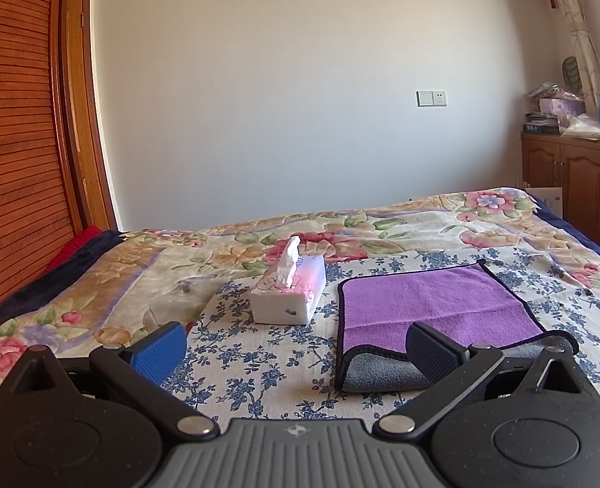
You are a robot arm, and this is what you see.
Need depth of the spot at (418, 235) from the camera. Use m.
Answer: 0.87 metres.
how far away is the spot at (150, 66) from the camera in this shot
Use m.
Answer: 1.62 metres.
2 metres: is the spot at (424, 86) farther than that from the camera?
Answer: No.
the depth at the spot at (386, 324)? Use m.
Answer: 0.45 metres.
